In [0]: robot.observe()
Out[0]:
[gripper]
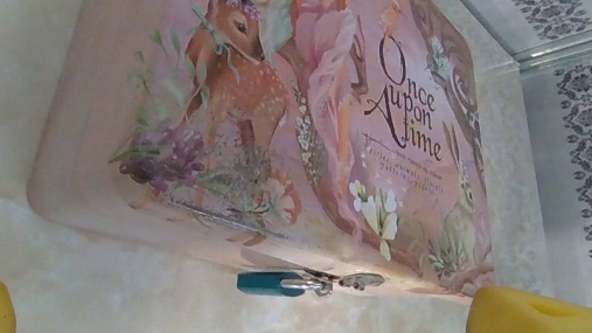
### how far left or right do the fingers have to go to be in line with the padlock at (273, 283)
16 mm to the right

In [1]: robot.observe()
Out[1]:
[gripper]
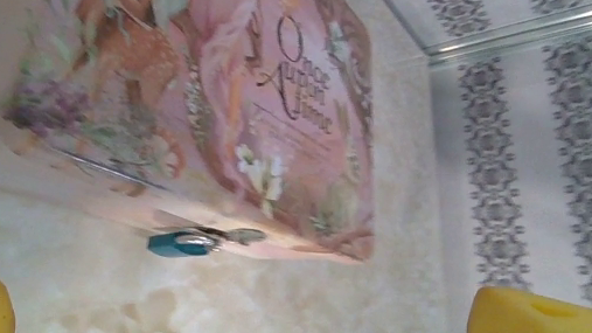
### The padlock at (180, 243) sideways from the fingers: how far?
30 mm to the left

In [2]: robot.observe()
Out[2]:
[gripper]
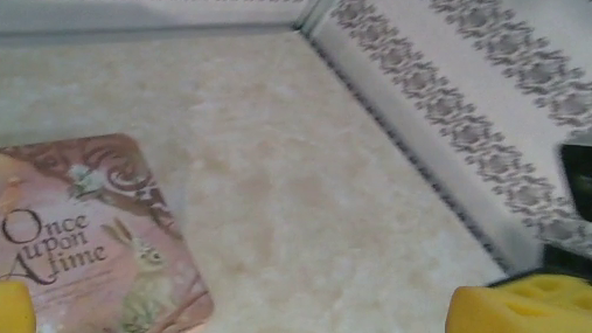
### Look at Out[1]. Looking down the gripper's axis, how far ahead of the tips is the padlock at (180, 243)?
approx. 118 mm

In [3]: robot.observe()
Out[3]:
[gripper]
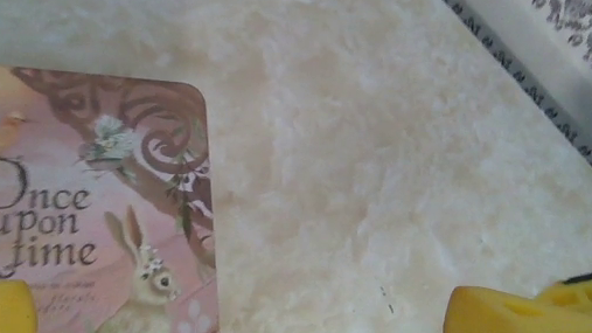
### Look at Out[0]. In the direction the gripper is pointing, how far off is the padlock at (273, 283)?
approx. 95 mm

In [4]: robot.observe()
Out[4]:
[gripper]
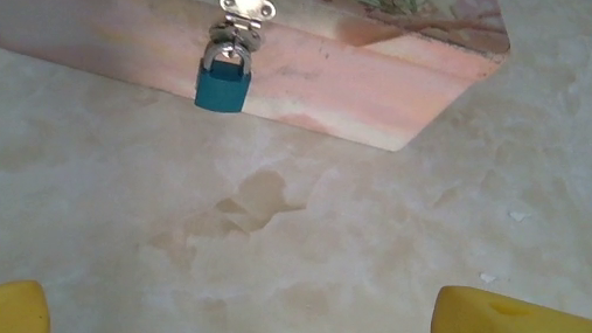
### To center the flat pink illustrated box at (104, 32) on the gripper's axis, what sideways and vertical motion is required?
64 mm to the left and 23 mm up

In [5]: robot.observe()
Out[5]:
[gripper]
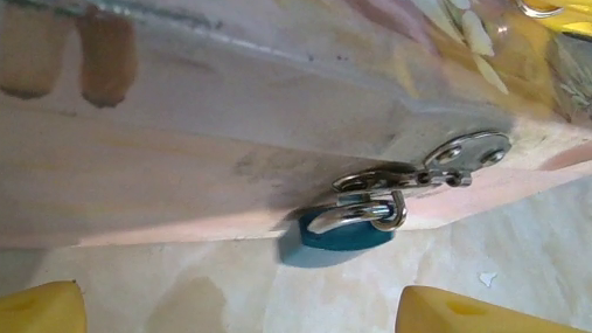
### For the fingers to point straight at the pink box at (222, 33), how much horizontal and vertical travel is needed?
2 mm to the left and 61 mm up

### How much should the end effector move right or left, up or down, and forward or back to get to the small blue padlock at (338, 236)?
24 mm to the right, 0 mm up and 23 mm forward

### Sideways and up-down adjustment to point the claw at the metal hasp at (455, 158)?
43 mm to the right and 28 mm up

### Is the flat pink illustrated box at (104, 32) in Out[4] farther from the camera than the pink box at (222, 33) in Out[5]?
yes

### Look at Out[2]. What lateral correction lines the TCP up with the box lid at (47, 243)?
133 mm to the left

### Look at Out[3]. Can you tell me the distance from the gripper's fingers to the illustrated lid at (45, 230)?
approx. 162 mm

